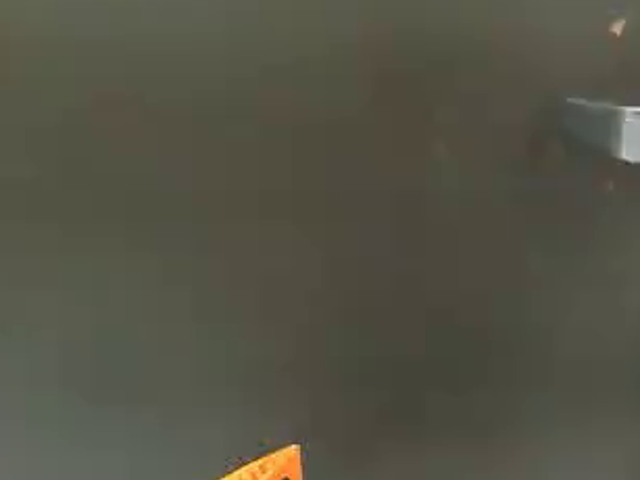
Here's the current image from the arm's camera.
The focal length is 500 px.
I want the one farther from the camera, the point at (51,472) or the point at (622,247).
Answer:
The point at (51,472), it's more distant.
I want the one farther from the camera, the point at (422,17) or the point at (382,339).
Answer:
The point at (382,339), it's more distant.
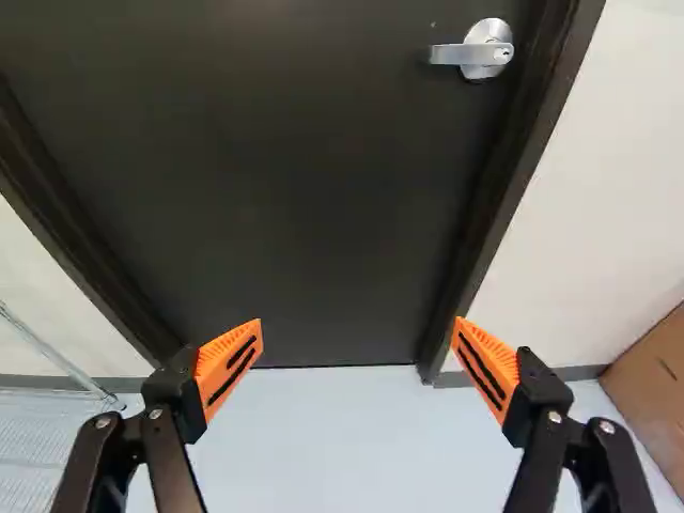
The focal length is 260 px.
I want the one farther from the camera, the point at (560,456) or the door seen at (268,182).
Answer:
The door seen at (268,182), it's more distant.
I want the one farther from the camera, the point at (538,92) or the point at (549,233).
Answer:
The point at (549,233), it's more distant.
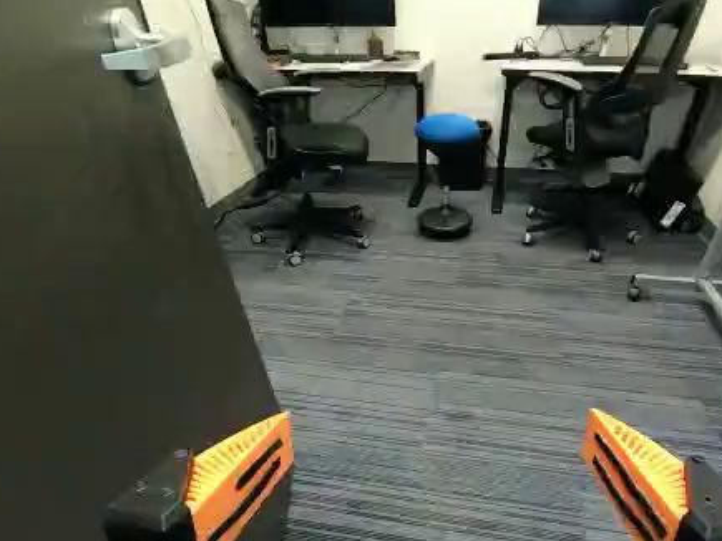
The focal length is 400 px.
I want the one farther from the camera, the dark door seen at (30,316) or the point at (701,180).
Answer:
The point at (701,180), it's more distant.
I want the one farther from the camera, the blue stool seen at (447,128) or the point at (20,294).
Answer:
The blue stool seen at (447,128), it's more distant.
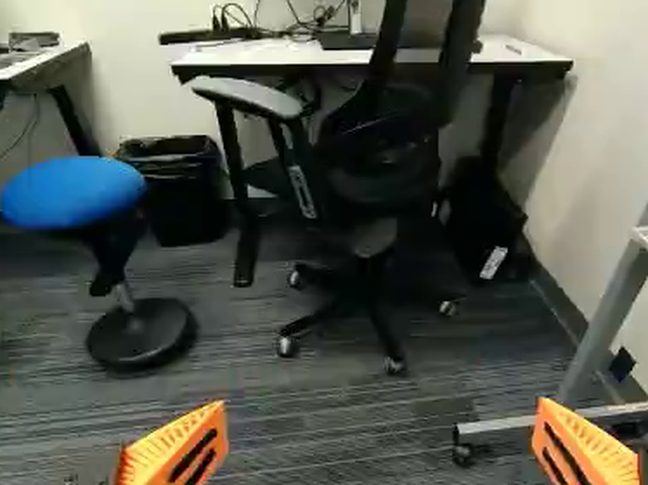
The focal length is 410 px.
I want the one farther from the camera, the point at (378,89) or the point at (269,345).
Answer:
The point at (269,345), it's more distant.
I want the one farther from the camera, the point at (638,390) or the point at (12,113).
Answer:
The point at (12,113), it's more distant.
